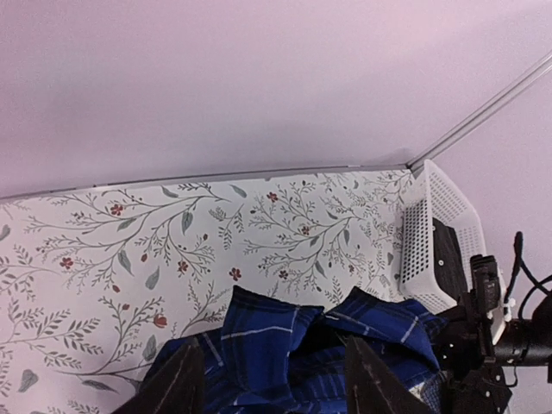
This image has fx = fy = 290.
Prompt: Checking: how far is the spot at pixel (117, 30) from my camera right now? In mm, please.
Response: Somewhere near 176 millimeters.

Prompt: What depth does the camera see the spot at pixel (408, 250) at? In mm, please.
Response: The camera is 529 millimeters from the spot at pixel (408, 250).

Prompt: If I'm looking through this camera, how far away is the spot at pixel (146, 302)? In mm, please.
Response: 302 millimeters.

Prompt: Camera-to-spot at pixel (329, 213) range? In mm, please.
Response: Roughly 515 millimeters from the viewpoint.

